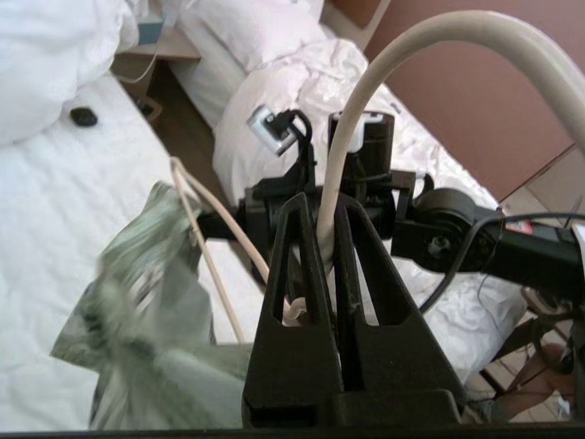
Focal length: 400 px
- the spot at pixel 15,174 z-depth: 32 in
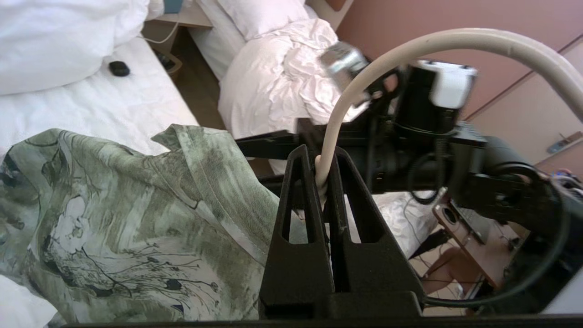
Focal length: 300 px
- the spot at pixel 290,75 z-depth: 56 in
